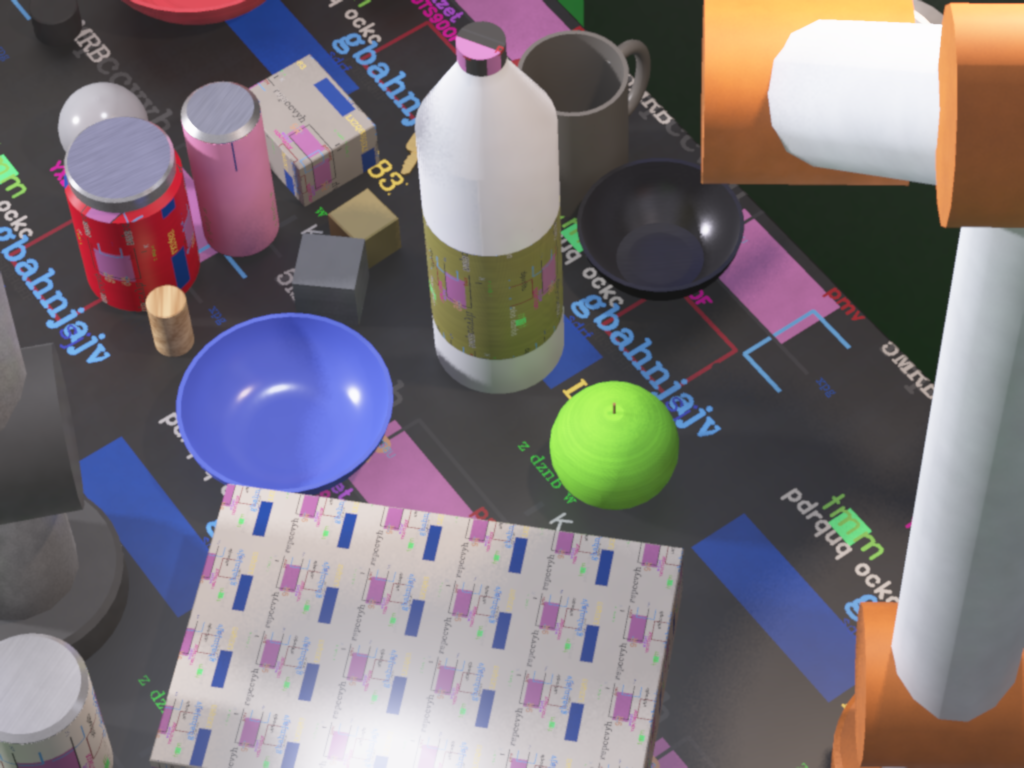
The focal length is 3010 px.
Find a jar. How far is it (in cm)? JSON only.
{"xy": [130, 211], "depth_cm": 198.2}
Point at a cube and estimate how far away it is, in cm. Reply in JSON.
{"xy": [367, 225], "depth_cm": 206.4}
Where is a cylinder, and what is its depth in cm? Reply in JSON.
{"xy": [170, 321], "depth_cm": 201.6}
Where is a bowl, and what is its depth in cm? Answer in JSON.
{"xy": [659, 229], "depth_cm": 209.2}
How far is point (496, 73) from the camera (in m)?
1.798
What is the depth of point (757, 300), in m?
2.061
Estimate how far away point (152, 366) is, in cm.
204.6
